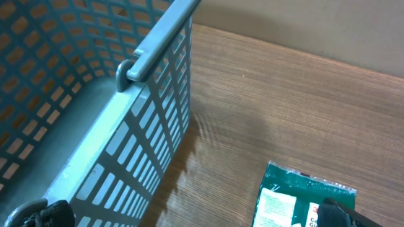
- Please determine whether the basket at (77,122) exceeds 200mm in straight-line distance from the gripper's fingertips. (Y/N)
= Y.
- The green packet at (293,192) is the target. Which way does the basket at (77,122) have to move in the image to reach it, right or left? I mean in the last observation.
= right
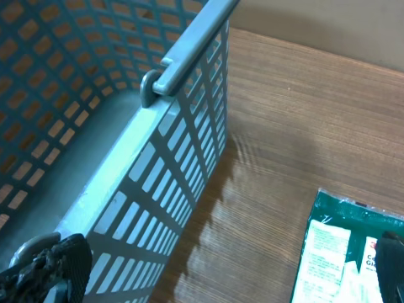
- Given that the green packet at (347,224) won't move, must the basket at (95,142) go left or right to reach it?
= right
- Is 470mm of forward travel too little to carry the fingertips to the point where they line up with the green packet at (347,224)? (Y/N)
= N.
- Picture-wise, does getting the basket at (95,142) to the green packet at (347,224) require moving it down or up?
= down
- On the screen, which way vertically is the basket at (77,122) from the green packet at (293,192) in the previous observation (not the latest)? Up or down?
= up
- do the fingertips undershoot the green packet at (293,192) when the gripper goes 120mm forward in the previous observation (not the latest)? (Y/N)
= Y.
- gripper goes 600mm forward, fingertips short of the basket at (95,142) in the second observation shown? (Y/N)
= N.
